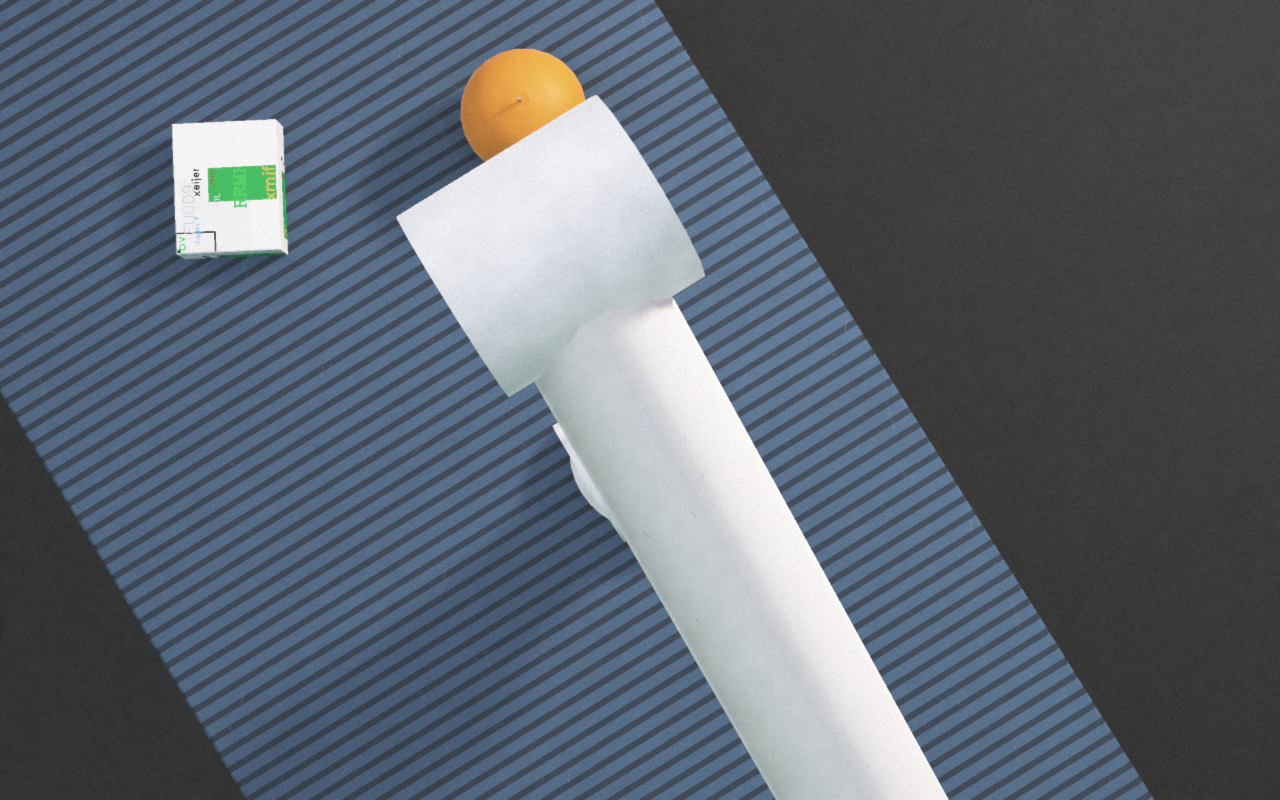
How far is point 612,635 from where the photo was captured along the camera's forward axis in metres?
1.320

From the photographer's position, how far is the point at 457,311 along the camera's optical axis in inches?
27.88

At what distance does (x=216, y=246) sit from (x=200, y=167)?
0.176ft

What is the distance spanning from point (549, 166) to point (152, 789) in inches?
55.54

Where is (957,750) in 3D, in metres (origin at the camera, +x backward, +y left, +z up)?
(-1.316, -0.211, -0.233)

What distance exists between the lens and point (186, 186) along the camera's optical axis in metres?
1.306

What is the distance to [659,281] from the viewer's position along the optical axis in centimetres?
72.8

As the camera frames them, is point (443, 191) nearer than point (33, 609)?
Yes

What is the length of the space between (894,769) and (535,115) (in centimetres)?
59.9

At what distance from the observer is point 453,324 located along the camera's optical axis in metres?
1.330

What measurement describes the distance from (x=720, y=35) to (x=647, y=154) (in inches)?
27.64

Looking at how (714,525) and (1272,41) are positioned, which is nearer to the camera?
(714,525)

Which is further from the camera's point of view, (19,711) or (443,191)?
(19,711)

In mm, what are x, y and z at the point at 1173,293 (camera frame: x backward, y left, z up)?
(-1990, -536, 107)

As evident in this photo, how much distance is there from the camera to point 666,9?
2.004 metres

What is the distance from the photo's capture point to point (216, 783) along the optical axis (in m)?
1.967

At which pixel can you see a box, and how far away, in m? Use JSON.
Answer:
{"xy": [229, 189], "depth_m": 1.306}

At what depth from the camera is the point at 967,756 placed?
4.316 ft
